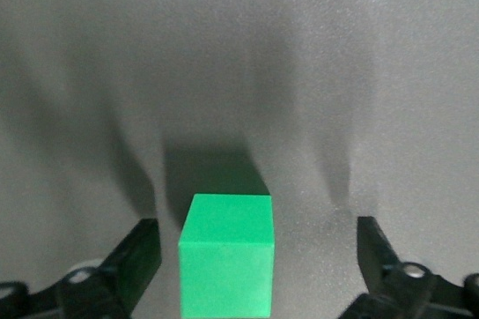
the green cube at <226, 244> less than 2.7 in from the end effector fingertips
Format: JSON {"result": true}
